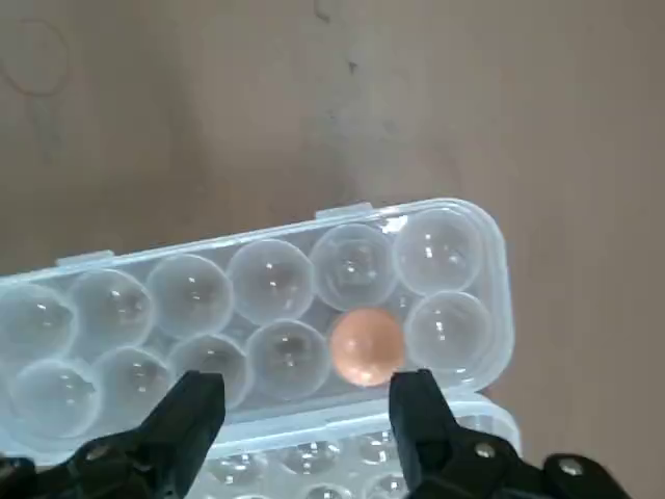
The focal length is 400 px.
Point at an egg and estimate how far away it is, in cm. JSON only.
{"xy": [368, 337], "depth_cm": 21.3}
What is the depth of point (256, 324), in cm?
23.4
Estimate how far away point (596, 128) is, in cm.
24.1
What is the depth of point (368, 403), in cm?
23.2
